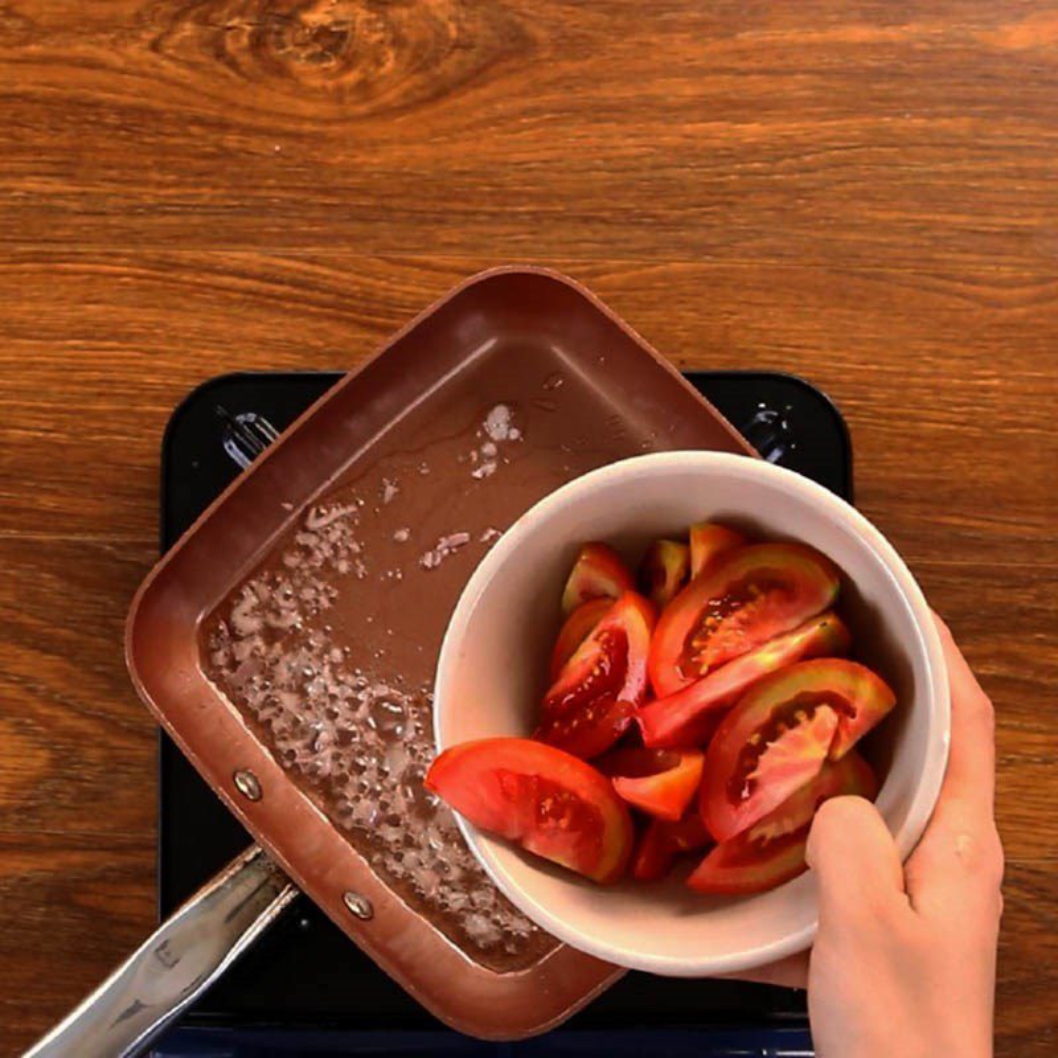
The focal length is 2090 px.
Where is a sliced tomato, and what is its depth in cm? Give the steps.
Pixel: (734, 681)
Edges: (644, 737), (840, 620)
Apparent span = sqrt((840 - 644)^2 + (737 - 620)^2) = 228 px
Real span ≈ 7.0 cm
Distance = focal length * real span / apparent span = 2090 * 7.0 / 228 = 64.2 cm
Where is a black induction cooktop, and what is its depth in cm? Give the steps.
Pixel: (307, 938)
Edges: (318, 1028), (688, 377)
Apparent span = sqrt((688 - 318)^2 + (1028 - 377)^2) = 749 px
Real span ≈ 29.4 cm
Distance = focal length * real span / apparent span = 2090 * 29.4 / 749 = 82.0 cm
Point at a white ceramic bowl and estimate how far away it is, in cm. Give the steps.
Pixel: (529, 630)
Edges: (660, 971), (708, 455)
Apparent span = sqrt((708 - 660)^2 + (971 - 455)^2) = 518 px
Real span ≈ 16.1 cm
Distance = focal length * real span / apparent span = 2090 * 16.1 / 518 = 65.0 cm
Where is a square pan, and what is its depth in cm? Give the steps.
Pixel: (438, 496)
Edges: (353, 999), (501, 269)
Apparent span = sqrt((501 - 353)^2 + (999 - 269)^2) = 745 px
Real span ≈ 28.4 cm
Distance = focal length * real span / apparent span = 2090 * 28.4 / 745 = 79.7 cm
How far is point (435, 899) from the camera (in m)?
0.79
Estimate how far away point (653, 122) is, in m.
0.88
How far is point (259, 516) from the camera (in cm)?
80.0
